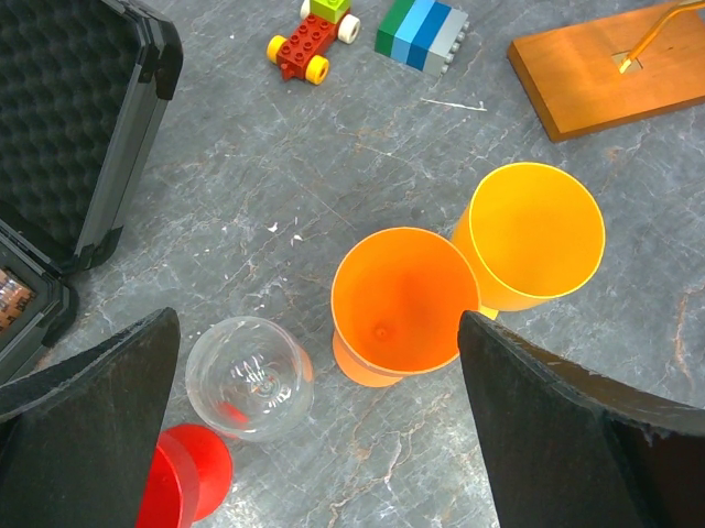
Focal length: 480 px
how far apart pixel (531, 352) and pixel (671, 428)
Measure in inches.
1.8 in or so.
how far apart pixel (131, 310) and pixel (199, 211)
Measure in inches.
4.4 in or so.
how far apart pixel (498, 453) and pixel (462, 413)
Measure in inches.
12.0 in or so.
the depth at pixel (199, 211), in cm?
I'd estimate 44.8 cm.
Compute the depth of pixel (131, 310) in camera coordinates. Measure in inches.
The camera is 16.3 in from pixel (131, 310).
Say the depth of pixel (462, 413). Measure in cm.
Depth: 40.8 cm.
